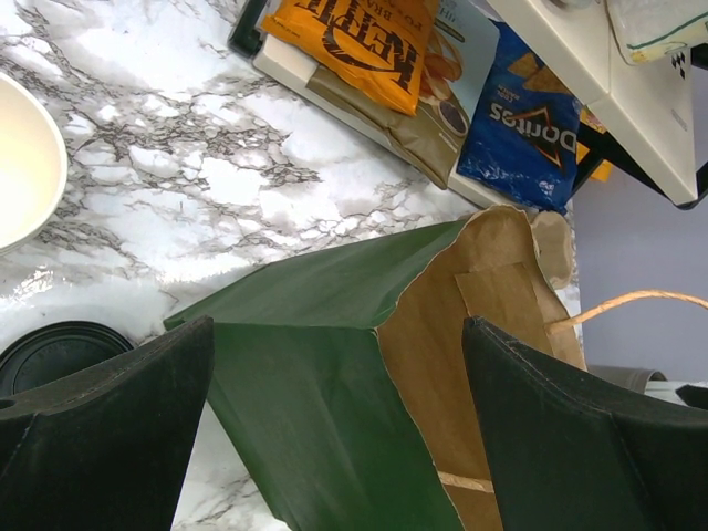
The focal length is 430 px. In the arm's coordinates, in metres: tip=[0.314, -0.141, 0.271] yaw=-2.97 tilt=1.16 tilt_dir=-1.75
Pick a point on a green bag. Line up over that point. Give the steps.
Green bag: pixel (340, 397)
Going straight down, the gripper lands at: (338, 325)
Gap right in the image ~ 0.021 m
Gap up in the image ~ -0.028 m
Image right, in the arm's axes = (cos(yaw), sin(yaw)) = (cos(-2.97), sin(-2.97)) = (-0.985, -0.171)
Image up, in the arm's axes = (-sin(yaw), cos(yaw)) = (0.171, -0.985)
Move = gap right * image right + gap up * image up = 0.021 * (-0.985, -0.171) + (-0.028) * (0.171, -0.985) = (-0.025, 0.024) m
New position = tip + move = (0.314, -0.141) + (-0.025, 0.024) = (0.289, -0.117) m
Distance to move = sqrt((-0.025)**2 + 0.024**2) = 0.035 m
Lined up already (within 0.02 m)? 0.035 >= 0.02, so no
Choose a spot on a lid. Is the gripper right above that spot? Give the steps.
Lid: pixel (62, 349)
Going straight down, the gripper lands at: (338, 325)
Gap right in the image ~ -0.064 m
Gap up in the image ~ -0.010 m
Image right, in the arm's axes = (cos(yaw), sin(yaw)) = (cos(-2.97), sin(-2.97)) = (-0.985, -0.171)
Image up, in the arm's axes = (-sin(yaw), cos(yaw)) = (0.171, -0.985)
Move = gap right * image right + gap up * image up = -0.064 * (-0.985, -0.171) + (-0.010) * (0.171, -0.985) = (0.061, 0.021) m
New position = tip + move = (0.314, -0.141) + (0.061, 0.021) = (0.375, -0.120) m
Distance to move = sqrt(0.061**2 + 0.021**2) = 0.065 m
Lined up (within 0.02 m)? 0.065 >= 0.02, so no
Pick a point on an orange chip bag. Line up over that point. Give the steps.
Orange chip bag: pixel (372, 41)
Going straight down, the gripper lands at: (338, 325)
Gap right in the image ~ 0.158 m
Gap up in the image ~ 0.282 m
Image right, in the arm's axes = (cos(yaw), sin(yaw)) = (cos(-2.97), sin(-2.97)) = (-0.985, -0.171)
Image up, in the arm's axes = (-sin(yaw), cos(yaw)) = (0.171, -0.985)
Move = gap right * image right + gap up * image up = 0.158 * (-0.985, -0.171) + 0.282 * (0.171, -0.985) = (-0.107, -0.305) m
New position = tip + move = (0.314, -0.141) + (-0.107, -0.305) = (0.207, -0.446) m
Distance to move = sqrt((-0.107)**2 + (-0.305)**2) = 0.323 m
Lined up already (within 0.02 m)? 0.323 >= 0.02, so no
